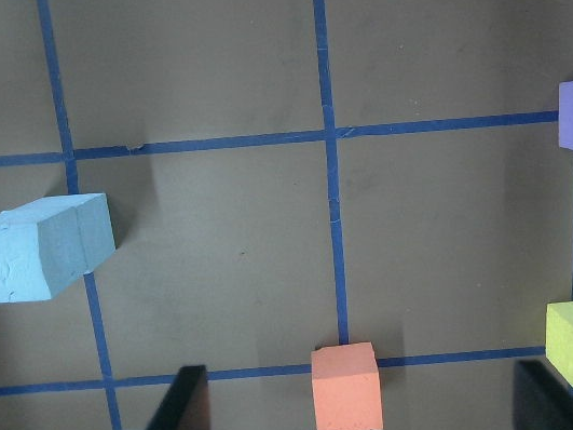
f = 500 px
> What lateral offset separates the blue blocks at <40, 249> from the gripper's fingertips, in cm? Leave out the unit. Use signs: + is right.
-22
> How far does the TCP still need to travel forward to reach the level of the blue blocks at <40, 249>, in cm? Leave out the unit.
20
